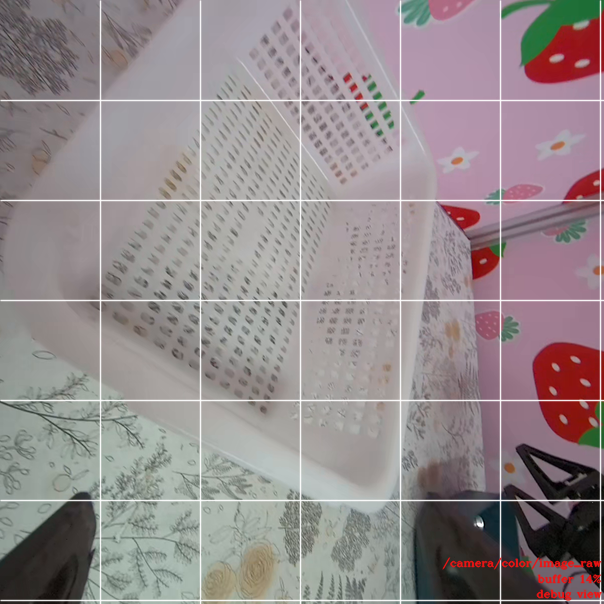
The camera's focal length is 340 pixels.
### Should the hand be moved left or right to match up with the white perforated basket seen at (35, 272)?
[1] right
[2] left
2

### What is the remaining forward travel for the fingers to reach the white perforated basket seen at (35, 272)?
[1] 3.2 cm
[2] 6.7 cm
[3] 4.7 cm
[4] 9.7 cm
3

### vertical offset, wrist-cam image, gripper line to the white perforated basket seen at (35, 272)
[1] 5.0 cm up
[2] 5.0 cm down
1

